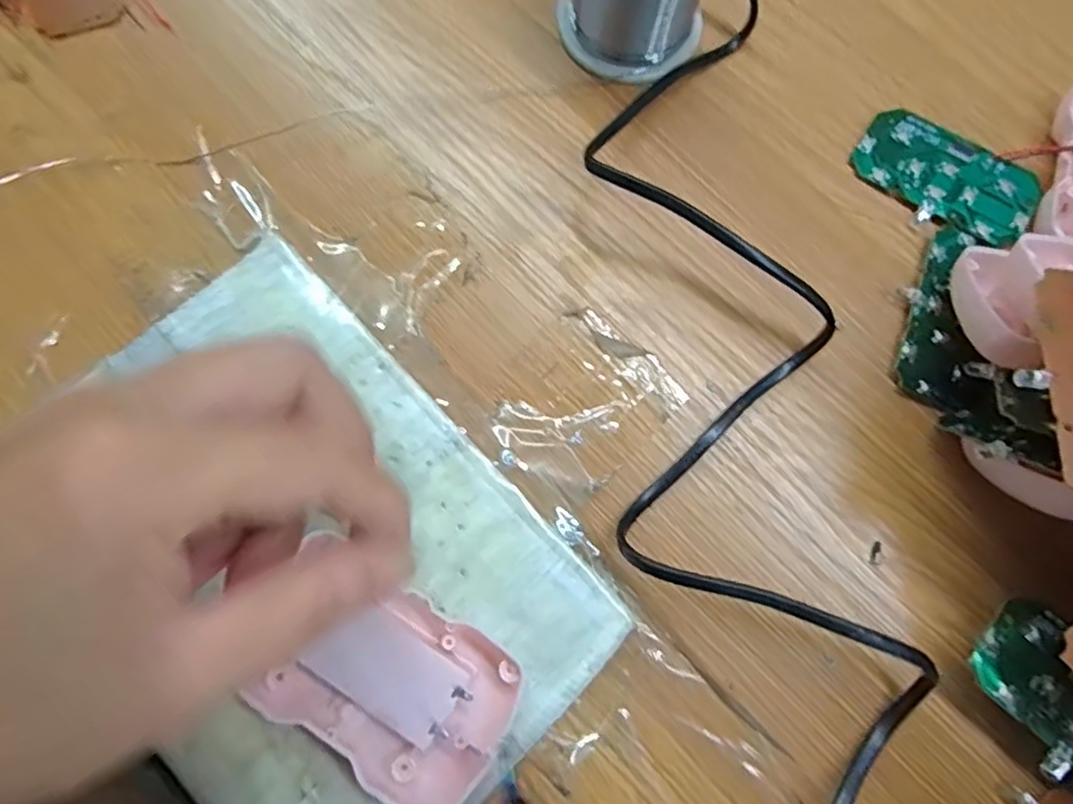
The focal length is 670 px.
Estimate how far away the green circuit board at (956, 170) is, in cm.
28.1
